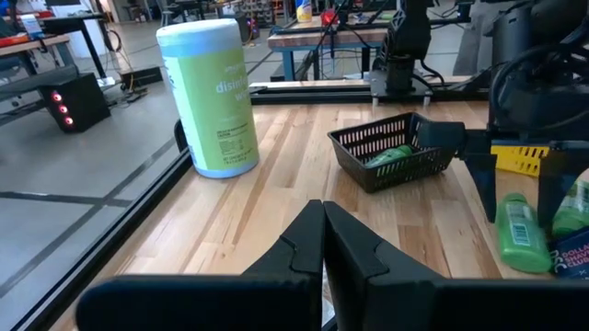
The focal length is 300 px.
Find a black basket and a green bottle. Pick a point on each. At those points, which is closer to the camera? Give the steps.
Black basket: pixel (363, 141), depth ≈ 45.8 cm
Green bottle: pixel (525, 253), depth ≈ 26.6 cm
Compare the depths: 26.6 < 45.8
Answer: green bottle
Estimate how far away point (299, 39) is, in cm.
157.9
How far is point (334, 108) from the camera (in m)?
0.66
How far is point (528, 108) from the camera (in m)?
0.25
